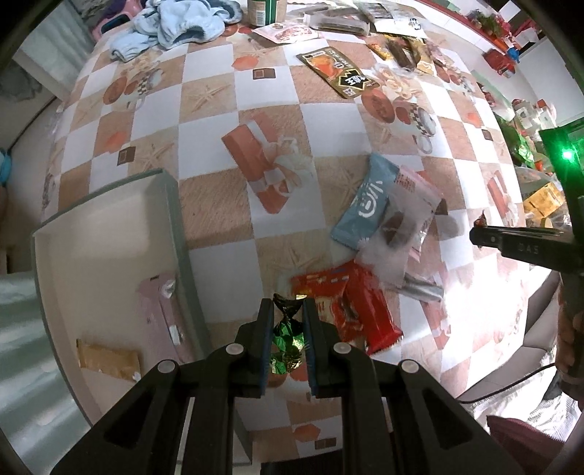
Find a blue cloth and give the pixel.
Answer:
(175, 26)

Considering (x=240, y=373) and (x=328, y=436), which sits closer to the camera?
(x=240, y=373)

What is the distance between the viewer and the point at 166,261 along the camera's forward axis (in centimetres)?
17.3

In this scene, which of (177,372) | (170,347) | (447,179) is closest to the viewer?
(177,372)

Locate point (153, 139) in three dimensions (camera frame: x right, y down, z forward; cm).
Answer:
(-13.5, -11.1, 17.9)

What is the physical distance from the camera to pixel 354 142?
0.639 feet

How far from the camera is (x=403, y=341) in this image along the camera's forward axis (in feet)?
0.631

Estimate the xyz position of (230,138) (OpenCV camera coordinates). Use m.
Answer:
(-0.052, -0.101, 0.185)

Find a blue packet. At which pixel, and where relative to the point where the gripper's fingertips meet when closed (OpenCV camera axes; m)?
[366, 204], offset (0.068, -0.073, 0.051)

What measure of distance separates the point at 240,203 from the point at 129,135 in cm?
15.6

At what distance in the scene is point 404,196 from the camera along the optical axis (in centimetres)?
18.0

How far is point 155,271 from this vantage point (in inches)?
6.75

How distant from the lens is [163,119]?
18.0 centimetres

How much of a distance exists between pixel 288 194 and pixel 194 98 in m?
0.149

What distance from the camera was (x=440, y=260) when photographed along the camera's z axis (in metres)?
0.199

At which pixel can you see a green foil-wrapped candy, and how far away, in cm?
(287, 342), 11.5 cm

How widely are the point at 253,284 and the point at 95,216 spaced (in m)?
0.178

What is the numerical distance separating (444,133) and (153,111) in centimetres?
34.5

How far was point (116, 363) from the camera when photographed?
152 millimetres

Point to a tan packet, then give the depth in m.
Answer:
(107,359), 0.152 m

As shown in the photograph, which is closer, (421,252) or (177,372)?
(177,372)

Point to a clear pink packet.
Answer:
(401,219)

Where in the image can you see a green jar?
(261, 10)
